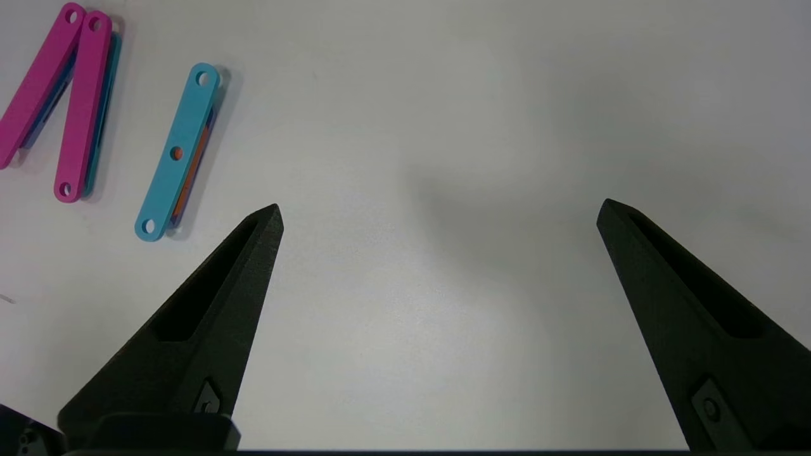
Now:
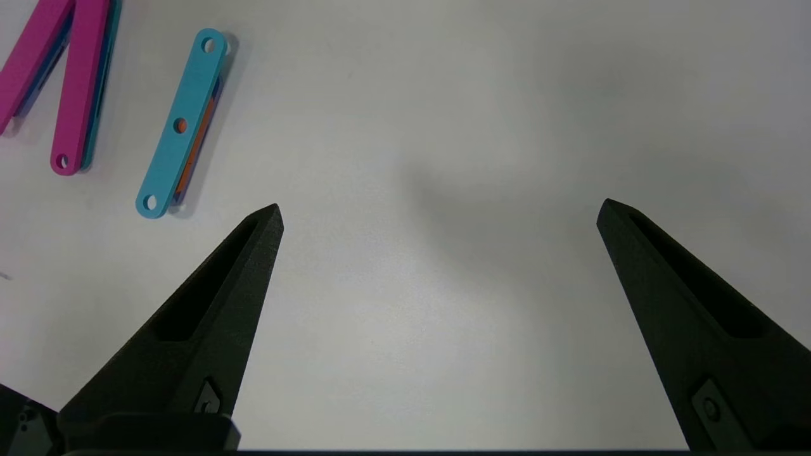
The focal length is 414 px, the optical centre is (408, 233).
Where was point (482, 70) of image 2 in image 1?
[457, 96]
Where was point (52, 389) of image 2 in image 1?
[53, 409]
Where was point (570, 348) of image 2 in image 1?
[547, 353]
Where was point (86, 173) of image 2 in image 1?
[87, 200]
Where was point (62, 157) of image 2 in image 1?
[65, 185]
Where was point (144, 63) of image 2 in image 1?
[143, 95]
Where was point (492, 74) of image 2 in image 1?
[466, 99]
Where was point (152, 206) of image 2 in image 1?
[150, 230]
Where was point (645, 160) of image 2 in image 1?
[610, 175]
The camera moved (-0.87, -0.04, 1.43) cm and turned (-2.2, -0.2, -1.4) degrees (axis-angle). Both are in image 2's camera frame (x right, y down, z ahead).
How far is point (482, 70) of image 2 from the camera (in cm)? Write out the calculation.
In image 1: (457, 96)
Lens distortion: small
Without the rotation = (457, 96) rotated by (2.2, 0.2, 1.4) degrees = (463, 79)
Disparity in x = 463 − 482 = -19 px
Pixels from centre = 463 − 408 = 55 px
Depth = (focal length × move right − pixels from centre × move ahead) / disparity = (414 × (-0.87) − 55 × 1.43) / (-19) = (-360.18 − 78.65) / (-19) = -438.83 / (-19) = 23.1 cm
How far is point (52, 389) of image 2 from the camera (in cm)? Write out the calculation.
In image 1: (53, 409)
Lens distortion: small
Without the rotation = (53, 409) rotated by (2.2, 0.2, 1.4) degrees = (57, 382)
Disparity in y = 382 − 389 = -7 px, too small to triangulate
Depth ≈ 28.0 cm
